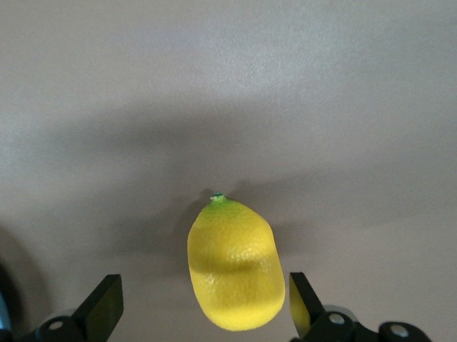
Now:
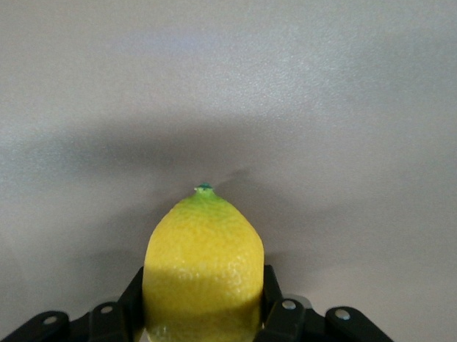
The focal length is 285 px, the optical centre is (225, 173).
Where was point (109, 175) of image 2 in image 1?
[151, 182]
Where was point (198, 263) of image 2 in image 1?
[227, 251]
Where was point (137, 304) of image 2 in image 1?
on the gripper
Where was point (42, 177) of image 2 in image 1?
[99, 185]
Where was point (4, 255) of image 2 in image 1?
[69, 245]
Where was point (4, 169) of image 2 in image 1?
[70, 179]
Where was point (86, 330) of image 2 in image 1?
on the gripper
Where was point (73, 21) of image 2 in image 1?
[123, 65]
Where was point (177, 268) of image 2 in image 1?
[212, 255]
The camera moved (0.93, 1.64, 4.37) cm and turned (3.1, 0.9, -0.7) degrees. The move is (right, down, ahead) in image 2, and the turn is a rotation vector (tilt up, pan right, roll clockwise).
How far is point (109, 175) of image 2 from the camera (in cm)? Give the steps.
In image 1: (151, 182)
Lens distortion: small
Without the rotation = (151, 182) rotated by (-3.1, -0.9, 0.7) degrees = (146, 197)
Disparity in x = 146 - 109 = 37 px
Pixels from centre = 146 - 225 = -79 px
Depth = (focal length · move right - pixels from centre · move ahead) / disparity = (285 · 0.93 - (-79) · 4.37) / 37 = (265.05 - (-345.23)) / 37 = 610.28 / 37 = 16.5 cm
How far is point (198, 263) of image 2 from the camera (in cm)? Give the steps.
In image 1: (227, 251)
Lens distortion: small
Without the rotation = (227, 251) rotated by (-3.1, -0.9, 0.7) degrees = (221, 268)
Disparity in x = 221 - 198 = 23 px
Pixels from centre = 221 - 225 = -4 px
Depth = (focal length · move right - pixels from centre · move ahead) / disparity = (285 · 0.93 - (-4) · 4.37) / 23 = (265.05 - (-17.48)) / 23 = 282.53 / 23 = 12.3 cm
